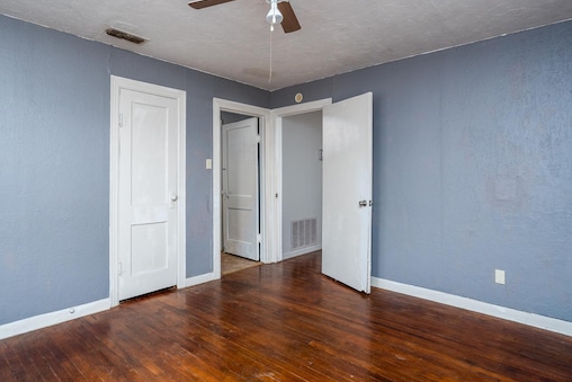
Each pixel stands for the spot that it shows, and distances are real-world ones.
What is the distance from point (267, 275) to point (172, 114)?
220cm

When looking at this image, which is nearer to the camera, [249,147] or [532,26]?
[532,26]

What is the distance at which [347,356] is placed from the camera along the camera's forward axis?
242 centimetres

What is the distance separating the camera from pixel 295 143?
16.6ft

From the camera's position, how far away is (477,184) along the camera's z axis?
323 cm

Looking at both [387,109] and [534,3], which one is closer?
[534,3]

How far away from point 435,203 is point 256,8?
245cm

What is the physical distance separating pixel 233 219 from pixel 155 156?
1963 mm

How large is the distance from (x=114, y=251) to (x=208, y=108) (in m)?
1.86

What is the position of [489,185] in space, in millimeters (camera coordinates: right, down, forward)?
(1795, -57, 3173)

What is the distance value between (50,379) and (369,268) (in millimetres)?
2792

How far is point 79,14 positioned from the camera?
2.46 metres

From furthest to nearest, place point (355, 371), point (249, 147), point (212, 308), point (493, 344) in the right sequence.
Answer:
point (249, 147)
point (212, 308)
point (493, 344)
point (355, 371)

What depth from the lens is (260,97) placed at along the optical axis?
467 centimetres

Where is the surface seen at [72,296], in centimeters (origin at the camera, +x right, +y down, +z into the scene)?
(-182, 90, 291)

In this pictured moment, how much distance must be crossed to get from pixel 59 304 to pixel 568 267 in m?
4.09

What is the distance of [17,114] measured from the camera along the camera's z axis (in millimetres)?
2553

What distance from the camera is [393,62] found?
369 cm

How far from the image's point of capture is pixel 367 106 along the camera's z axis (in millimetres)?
3608

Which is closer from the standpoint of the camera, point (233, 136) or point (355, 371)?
point (355, 371)

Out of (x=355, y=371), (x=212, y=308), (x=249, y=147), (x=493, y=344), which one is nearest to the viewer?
(x=355, y=371)

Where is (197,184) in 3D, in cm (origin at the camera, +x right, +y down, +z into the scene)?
(-102, -8, 391)

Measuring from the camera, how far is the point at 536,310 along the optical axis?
117 inches
